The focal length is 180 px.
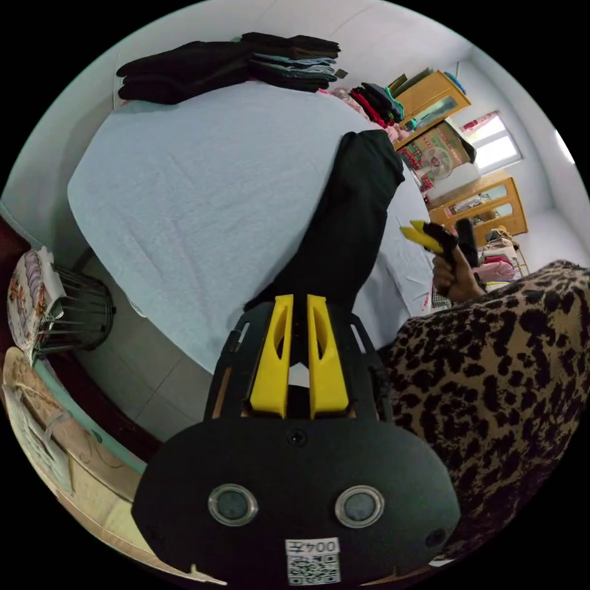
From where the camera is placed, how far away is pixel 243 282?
0.274 meters

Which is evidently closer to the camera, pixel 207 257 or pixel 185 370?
pixel 207 257

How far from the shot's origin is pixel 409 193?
70.6cm

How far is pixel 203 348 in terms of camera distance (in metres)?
0.235

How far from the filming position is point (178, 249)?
23.2 centimetres

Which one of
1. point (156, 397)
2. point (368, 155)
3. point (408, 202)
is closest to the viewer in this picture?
point (368, 155)

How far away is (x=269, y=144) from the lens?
13.58 inches

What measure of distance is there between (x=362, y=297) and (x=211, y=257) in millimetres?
323

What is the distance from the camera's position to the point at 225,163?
0.289m

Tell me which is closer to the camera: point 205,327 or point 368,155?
point 205,327

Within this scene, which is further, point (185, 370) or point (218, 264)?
point (185, 370)

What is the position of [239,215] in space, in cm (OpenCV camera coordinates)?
(-9.9, -14.2, 28.8)

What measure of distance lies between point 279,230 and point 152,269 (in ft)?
0.748

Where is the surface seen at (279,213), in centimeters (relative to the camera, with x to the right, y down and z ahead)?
(-3.0, -16.1, 32.8)

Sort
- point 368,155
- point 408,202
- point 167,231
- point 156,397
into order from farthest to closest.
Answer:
point 156,397 → point 408,202 → point 368,155 → point 167,231

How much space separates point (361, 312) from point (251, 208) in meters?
0.318

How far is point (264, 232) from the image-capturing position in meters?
0.305

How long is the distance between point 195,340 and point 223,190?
0.875ft

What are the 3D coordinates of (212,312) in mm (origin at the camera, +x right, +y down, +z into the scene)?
(-124, 26, 246)

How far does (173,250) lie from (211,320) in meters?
0.125

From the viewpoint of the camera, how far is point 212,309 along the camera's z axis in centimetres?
24.7

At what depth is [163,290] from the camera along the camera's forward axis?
21.4 cm

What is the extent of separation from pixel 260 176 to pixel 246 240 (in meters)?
0.162
